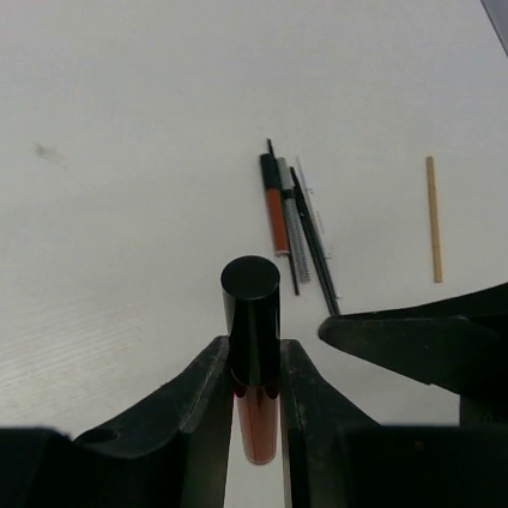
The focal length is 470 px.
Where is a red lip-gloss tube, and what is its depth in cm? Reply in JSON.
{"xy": [252, 276], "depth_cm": 10.1}
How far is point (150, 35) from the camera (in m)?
0.454
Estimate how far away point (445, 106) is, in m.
0.574
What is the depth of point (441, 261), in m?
0.510
